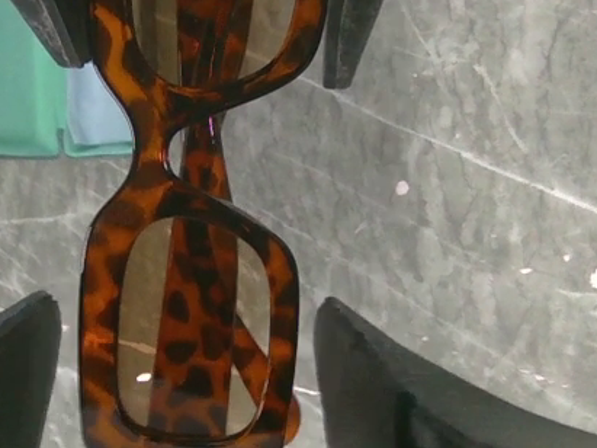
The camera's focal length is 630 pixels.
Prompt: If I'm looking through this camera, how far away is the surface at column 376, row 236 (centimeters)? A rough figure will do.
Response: 33 centimeters from the camera.

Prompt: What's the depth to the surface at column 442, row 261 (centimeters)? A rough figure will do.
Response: About 32 centimeters from the camera.

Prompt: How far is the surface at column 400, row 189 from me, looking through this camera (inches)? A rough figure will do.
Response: The surface at column 400, row 189 sits about 13 inches away.

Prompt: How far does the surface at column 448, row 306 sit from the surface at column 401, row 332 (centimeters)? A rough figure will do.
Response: Roughly 3 centimeters.

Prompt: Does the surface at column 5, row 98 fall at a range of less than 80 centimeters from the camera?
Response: yes

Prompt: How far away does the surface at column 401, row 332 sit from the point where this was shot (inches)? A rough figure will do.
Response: Around 13 inches.

